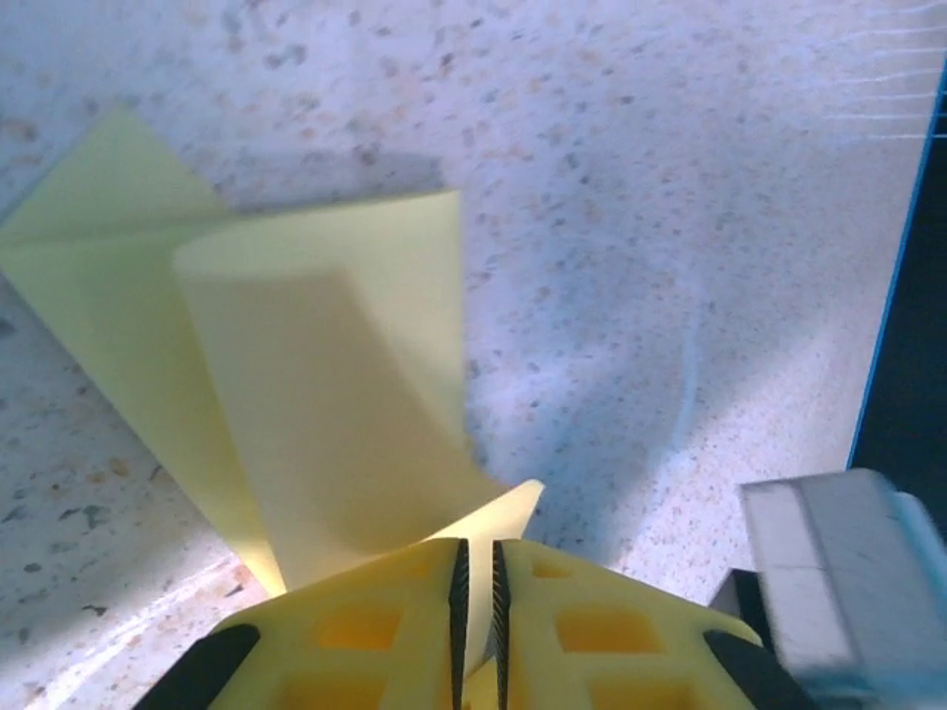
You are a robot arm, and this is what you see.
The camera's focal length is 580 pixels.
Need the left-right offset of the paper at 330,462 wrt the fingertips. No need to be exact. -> left by 1in
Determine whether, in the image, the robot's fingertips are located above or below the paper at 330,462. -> below
